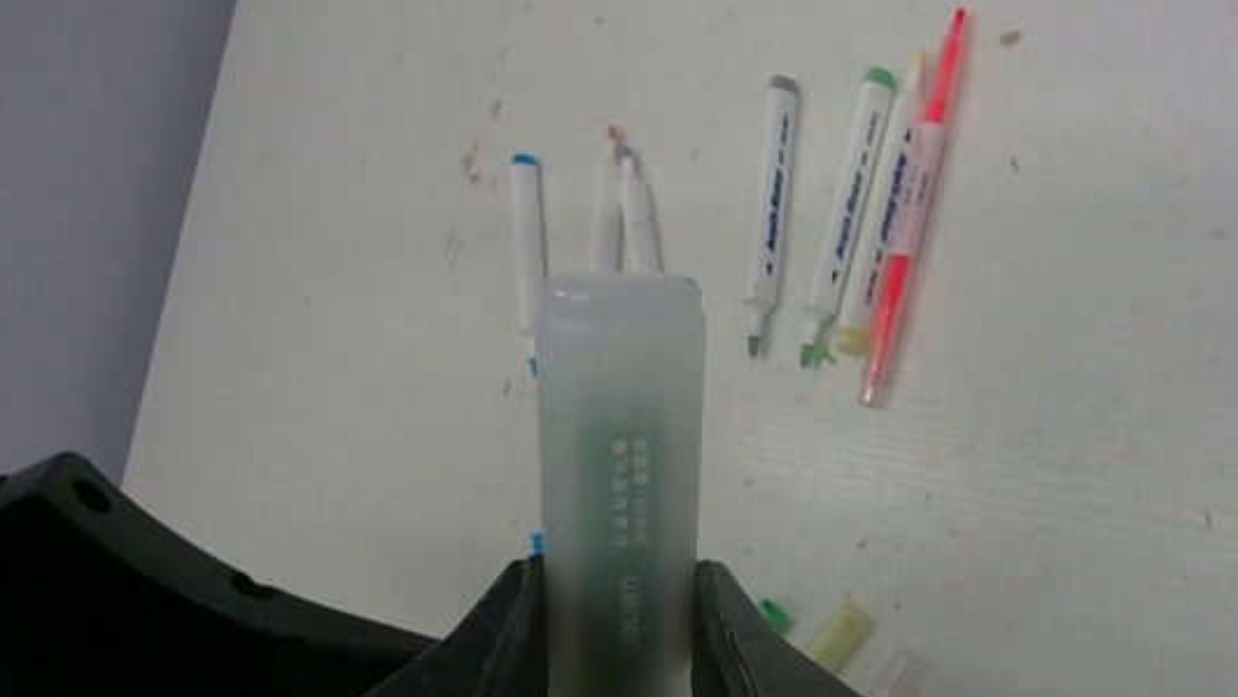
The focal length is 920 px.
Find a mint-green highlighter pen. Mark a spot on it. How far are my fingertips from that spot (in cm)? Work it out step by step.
Where the fingertips would meet: at (618, 551), depth ≈ 14.9 cm
Mint-green highlighter pen: at (621, 339), depth ≈ 12.0 cm
Ahead = object depth − fingertip depth = 12.0 − 14.9 = -2.9 cm
Right of the fingertips ≈ 0.1 cm
Down from the fingertips ≈ -3.1 cm
Distance = √(ahead² + right² + down²) = √((-2.9)² + 0.1² + (-3.1)²) = 4.2 cm
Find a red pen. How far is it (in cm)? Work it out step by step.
Position in the image: (922, 182)
Opposite edges: (866, 401), (963, 10)
Apparent size = √((963 − 866)² + (401 − 10)²) = 403 px
True size ≈ 14.4 cm
Distance from the camera = focal length × true size ÷ apparent size = 920 × 14.4 ÷ 403 = 32.9 cm
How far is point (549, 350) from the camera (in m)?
0.124
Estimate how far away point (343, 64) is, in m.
0.566
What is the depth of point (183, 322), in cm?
62.6
